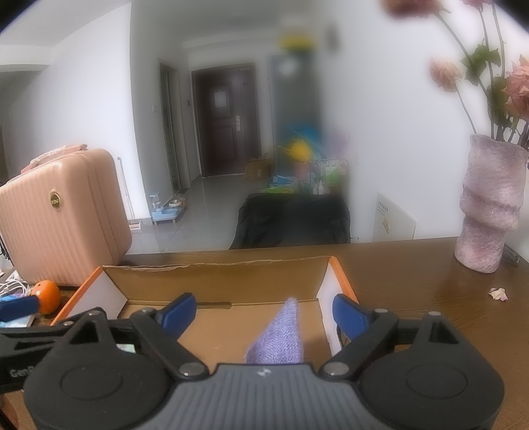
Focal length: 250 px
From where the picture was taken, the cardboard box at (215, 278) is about 0.30 m away.
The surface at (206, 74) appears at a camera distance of 3.60 m.
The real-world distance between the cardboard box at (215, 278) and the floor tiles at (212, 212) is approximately 2.71 m.
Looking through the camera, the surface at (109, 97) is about 1.89 m away.
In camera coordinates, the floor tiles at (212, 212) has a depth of 2.92 m.
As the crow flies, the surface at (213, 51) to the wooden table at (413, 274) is 4.64 m.
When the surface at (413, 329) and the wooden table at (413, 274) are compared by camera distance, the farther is the wooden table at (413, 274).
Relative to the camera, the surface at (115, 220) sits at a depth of 0.39 m.
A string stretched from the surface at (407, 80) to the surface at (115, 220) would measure 1.15 m.
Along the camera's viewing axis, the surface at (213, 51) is 3.34 m out.
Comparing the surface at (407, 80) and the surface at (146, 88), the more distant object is the surface at (146, 88).
